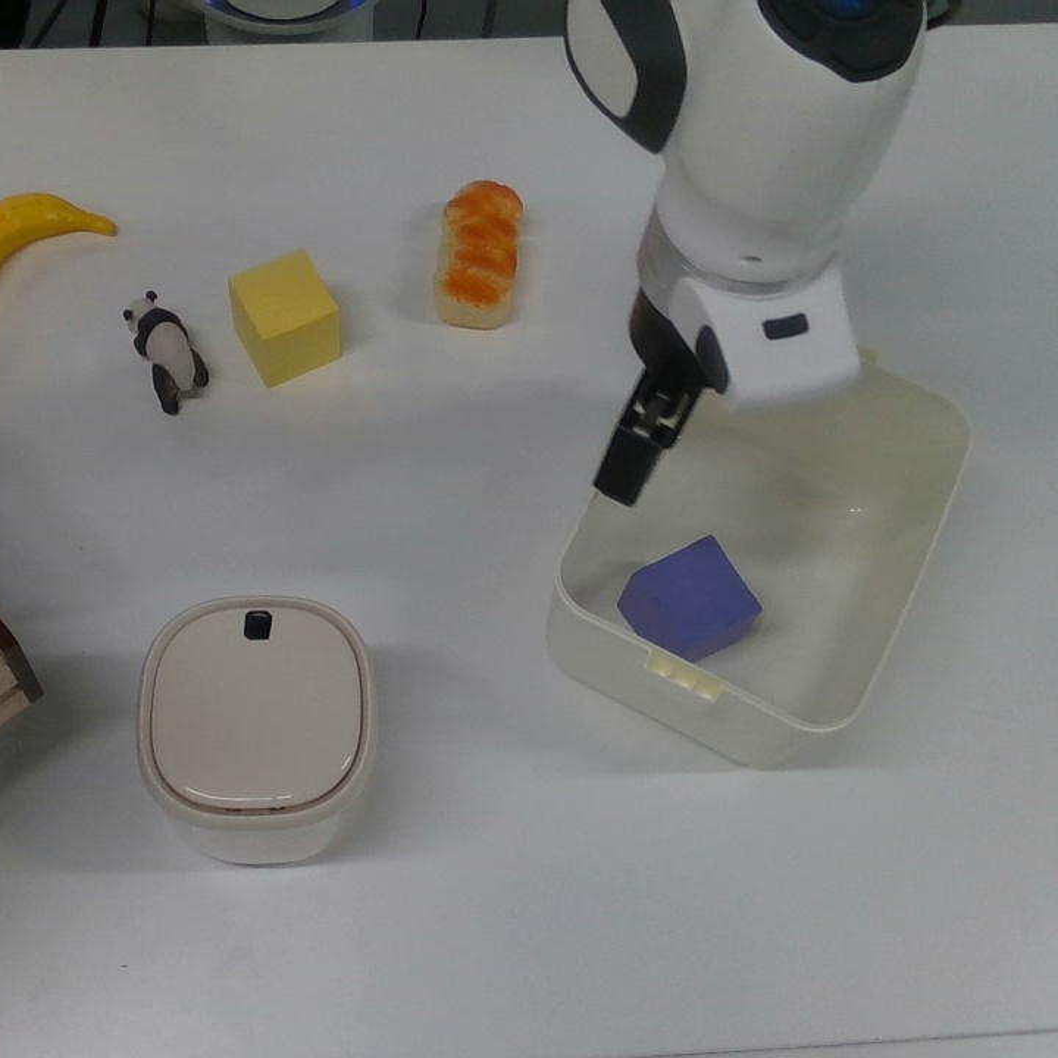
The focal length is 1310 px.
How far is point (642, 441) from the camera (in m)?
0.70
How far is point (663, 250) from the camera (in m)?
0.62
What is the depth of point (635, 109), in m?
0.58
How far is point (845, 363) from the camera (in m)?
0.61
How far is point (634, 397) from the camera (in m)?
0.74
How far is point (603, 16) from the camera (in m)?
0.57
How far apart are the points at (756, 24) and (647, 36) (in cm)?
6.6
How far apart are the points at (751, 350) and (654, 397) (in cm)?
10.9
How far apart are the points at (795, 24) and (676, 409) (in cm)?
24.8
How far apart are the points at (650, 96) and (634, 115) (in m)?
0.01
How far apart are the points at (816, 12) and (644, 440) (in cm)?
25.0
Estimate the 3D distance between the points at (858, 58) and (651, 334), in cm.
20.1
